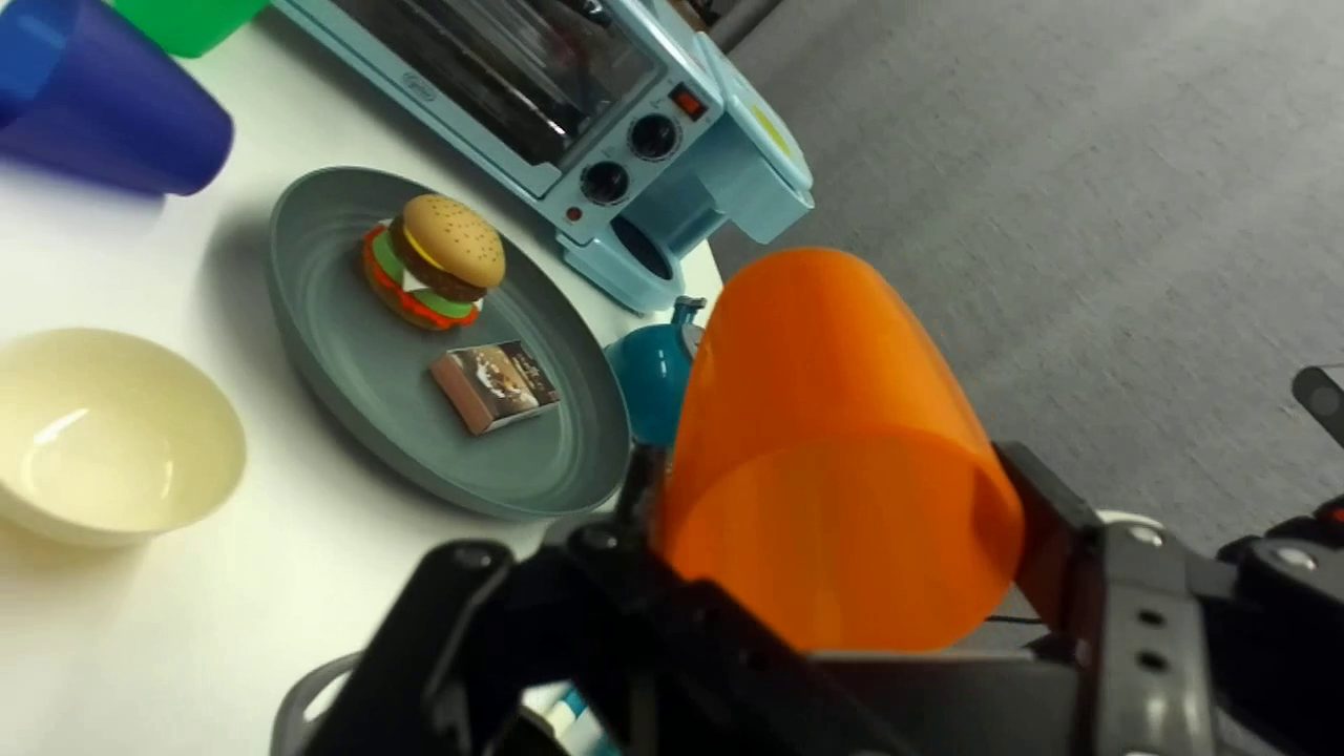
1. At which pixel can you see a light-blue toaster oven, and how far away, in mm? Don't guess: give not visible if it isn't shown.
(588, 158), 612 mm
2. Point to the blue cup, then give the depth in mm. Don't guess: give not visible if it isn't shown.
(116, 116), 326 mm
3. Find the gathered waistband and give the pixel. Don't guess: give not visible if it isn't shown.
not visible
